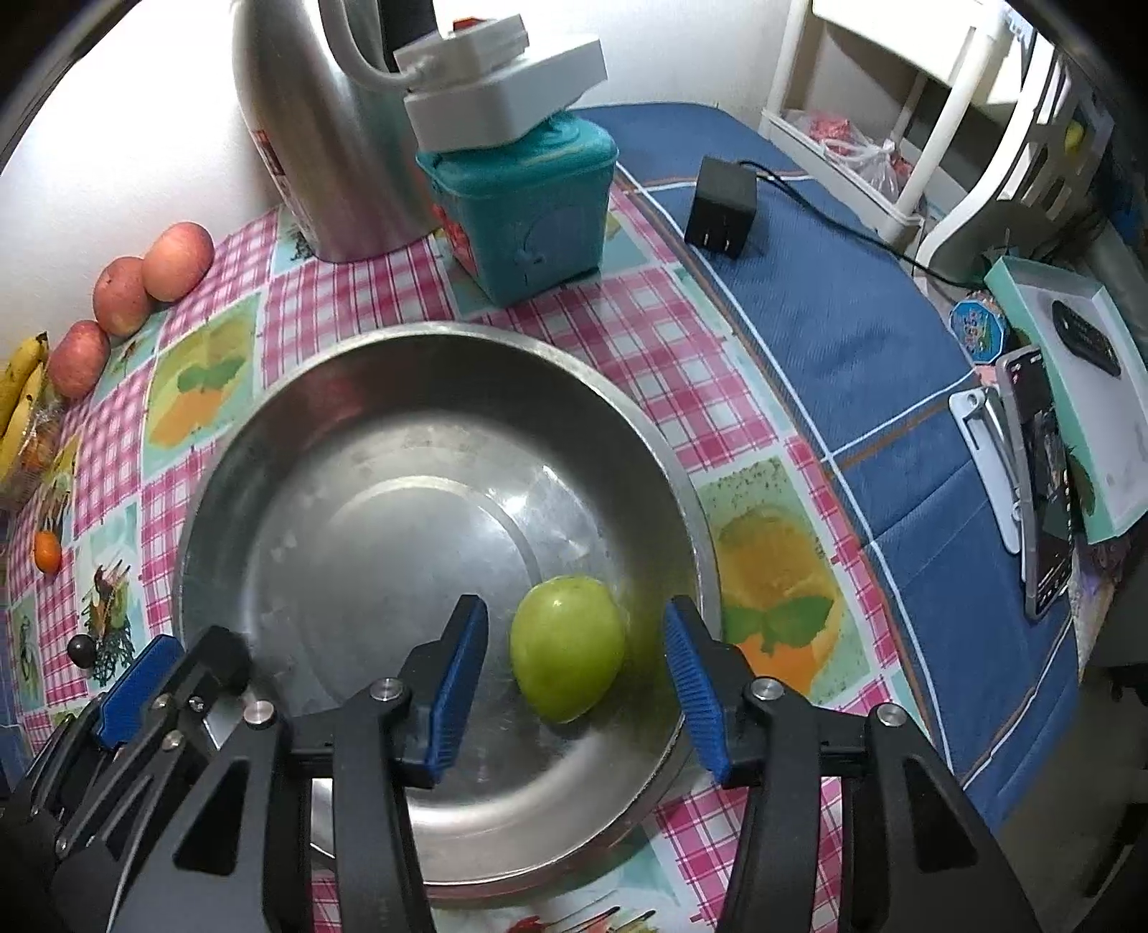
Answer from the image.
**Could you estimate how far the black adapter seen at column 723, row 212 is from the camera? No need to be exact. Answer in a sentence.**
Relative to the camera, the black adapter seen at column 723, row 212 sits at a depth of 20 centimeters.

**What's the minimum gripper opening that fits around the green fruit seen at column 567, row 633? No need to be exact. Answer in a sentence.**
To grasp the green fruit seen at column 567, row 633, the gripper must open about 4 centimeters.

**Hey, which is nearer the camera, the green fruit seen at column 567, row 633 or the bowl seen at column 424, row 464? Answer in a sentence.**
For the green fruit seen at column 567, row 633 versus the bowl seen at column 424, row 464, closer to the camera is the green fruit.

